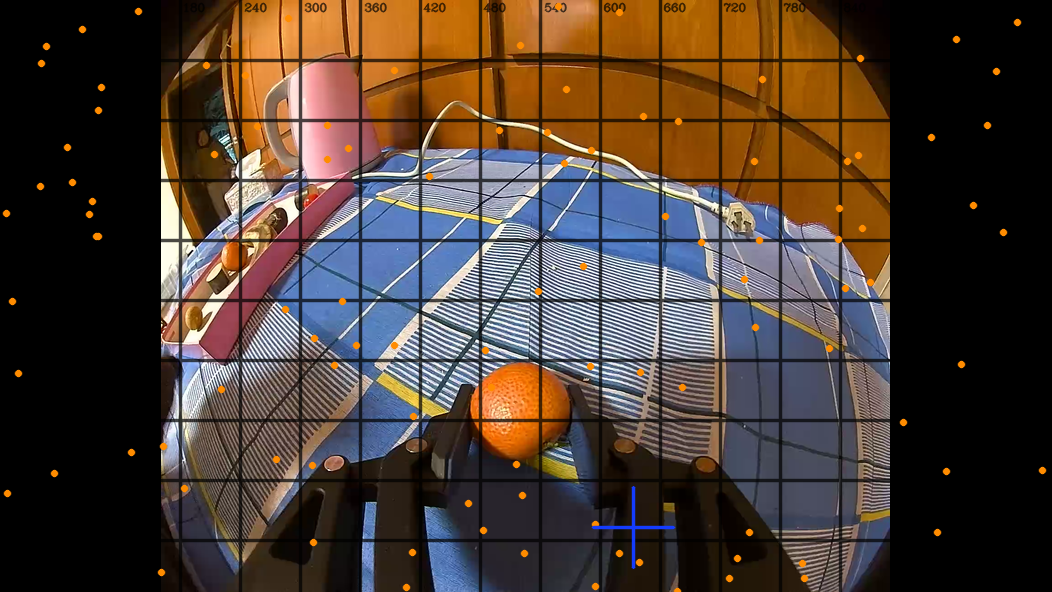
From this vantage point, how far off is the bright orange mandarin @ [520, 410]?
The camera sees the bright orange mandarin @ [520, 410] at a depth of 9.0cm.
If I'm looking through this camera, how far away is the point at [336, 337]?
From the lens, the point at [336, 337] is about 14.7cm away.
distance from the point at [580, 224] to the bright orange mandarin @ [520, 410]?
From the point at [580, 224] to the bright orange mandarin @ [520, 410] it is 17.7cm.
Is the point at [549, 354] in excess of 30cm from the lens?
Nope
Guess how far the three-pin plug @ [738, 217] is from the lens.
The distance between the camera and the three-pin plug @ [738, 217] comes out to 21.7cm.
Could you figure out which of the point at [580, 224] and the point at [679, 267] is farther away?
Comparing the point at [679, 267] and the point at [580, 224], the more distant object is the point at [580, 224].
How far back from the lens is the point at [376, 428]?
The distance from the camera to the point at [376, 428] is 11.1cm.
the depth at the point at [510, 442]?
From where the picture was taken, the point at [510, 442] is about 8.8cm away.
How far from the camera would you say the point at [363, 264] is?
The depth at the point at [363, 264] is 19.6cm.
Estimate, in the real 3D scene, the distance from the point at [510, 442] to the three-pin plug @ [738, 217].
The point at [510, 442] and the three-pin plug @ [738, 217] sit about 30.7cm from each other.
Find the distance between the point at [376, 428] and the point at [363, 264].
A straight line from the point at [376, 428] to the point at [363, 264] would be 14.0cm long.
